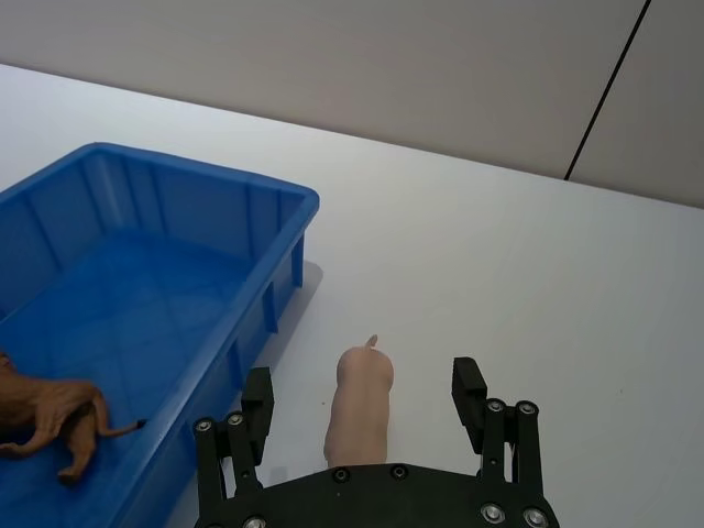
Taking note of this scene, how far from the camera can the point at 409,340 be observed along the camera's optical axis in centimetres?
30.0

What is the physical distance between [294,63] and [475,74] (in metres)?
0.206

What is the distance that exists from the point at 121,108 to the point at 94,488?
1.535ft

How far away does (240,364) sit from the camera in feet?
0.772

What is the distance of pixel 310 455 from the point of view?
0.765ft

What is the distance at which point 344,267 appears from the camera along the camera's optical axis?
13.78 inches

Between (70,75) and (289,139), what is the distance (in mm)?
343

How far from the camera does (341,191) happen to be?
43.2 cm

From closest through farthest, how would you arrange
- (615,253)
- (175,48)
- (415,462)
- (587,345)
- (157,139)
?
(415,462), (587,345), (615,253), (157,139), (175,48)

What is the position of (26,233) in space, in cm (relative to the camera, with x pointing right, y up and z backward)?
(-20.5, 2.0, -27.2)

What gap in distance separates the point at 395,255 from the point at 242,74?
1.069 feet

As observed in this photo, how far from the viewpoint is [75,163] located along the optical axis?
298 mm

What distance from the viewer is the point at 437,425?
0.253m

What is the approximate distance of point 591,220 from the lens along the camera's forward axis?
433mm

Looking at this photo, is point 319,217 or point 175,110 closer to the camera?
point 319,217

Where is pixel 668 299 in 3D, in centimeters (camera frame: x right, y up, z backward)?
(26.3, -2.9, -35.5)

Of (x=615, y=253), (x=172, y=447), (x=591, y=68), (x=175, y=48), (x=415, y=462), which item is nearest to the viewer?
(x=172, y=447)

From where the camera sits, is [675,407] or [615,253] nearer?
[675,407]

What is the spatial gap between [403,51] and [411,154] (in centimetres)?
11.0

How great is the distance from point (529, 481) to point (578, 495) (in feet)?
0.444

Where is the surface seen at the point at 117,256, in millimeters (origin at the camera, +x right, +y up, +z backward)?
(-176, 6, -326)

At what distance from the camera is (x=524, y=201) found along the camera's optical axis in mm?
448

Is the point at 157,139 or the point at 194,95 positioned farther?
the point at 194,95
